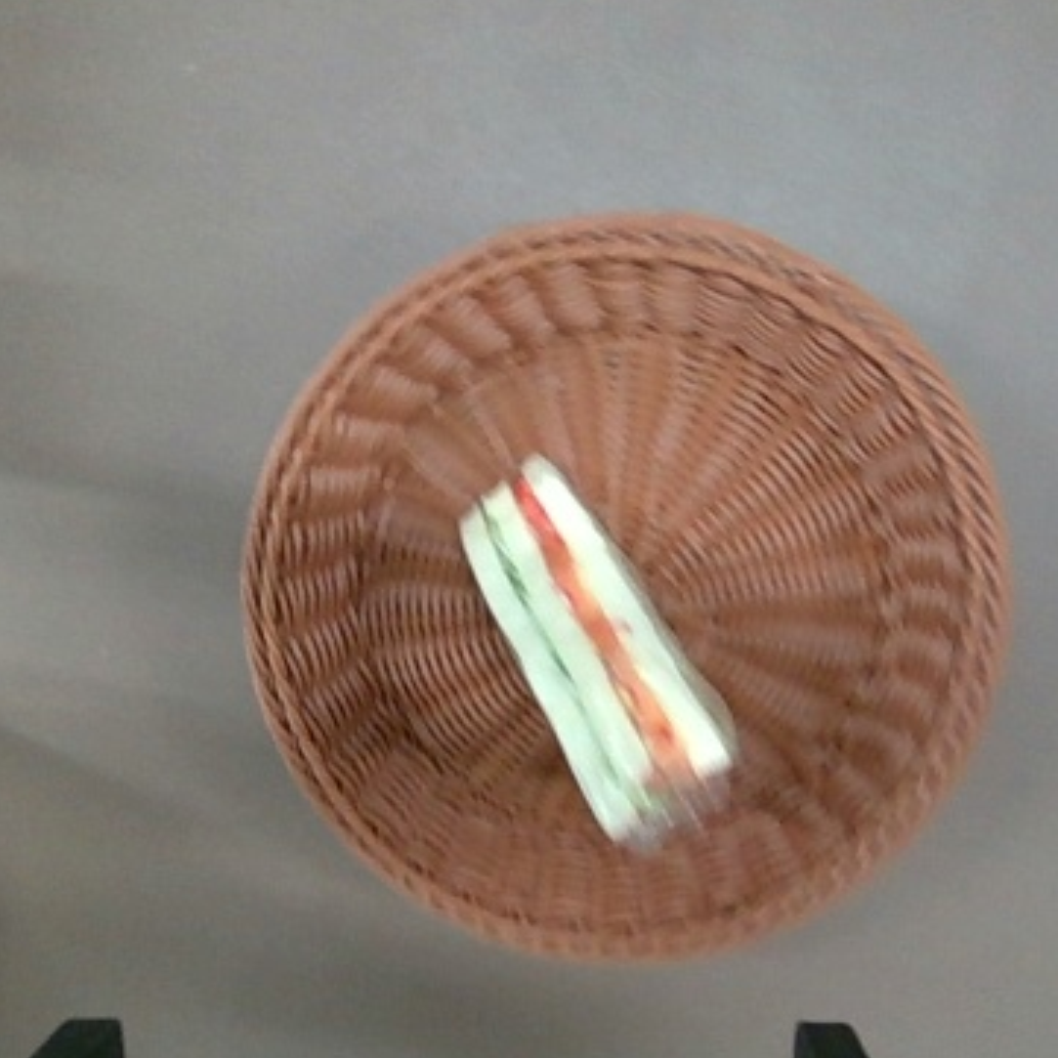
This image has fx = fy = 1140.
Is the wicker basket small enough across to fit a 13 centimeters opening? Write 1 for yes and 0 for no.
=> 0
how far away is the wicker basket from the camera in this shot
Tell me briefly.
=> 45.6 centimeters or so.
